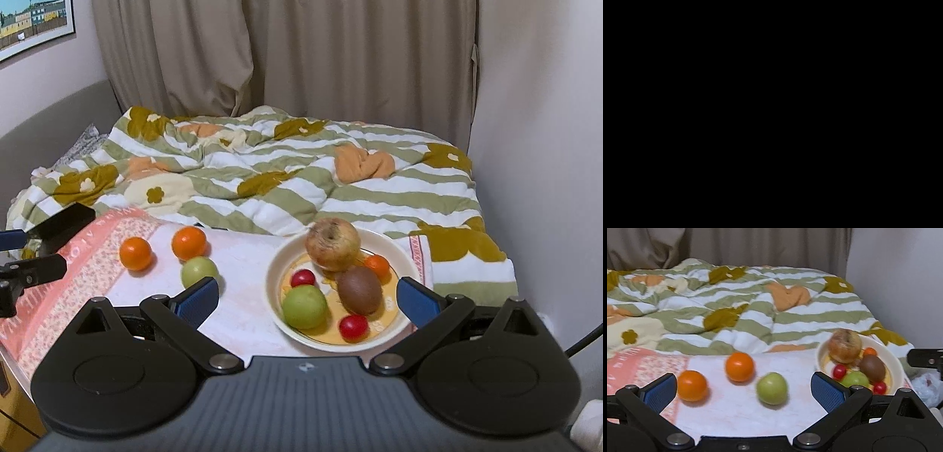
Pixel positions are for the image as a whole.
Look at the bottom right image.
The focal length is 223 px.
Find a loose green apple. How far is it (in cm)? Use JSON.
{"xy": [772, 388], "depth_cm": 34.7}
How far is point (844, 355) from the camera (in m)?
0.40
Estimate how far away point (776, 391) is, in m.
0.34
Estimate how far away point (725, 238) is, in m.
1.42
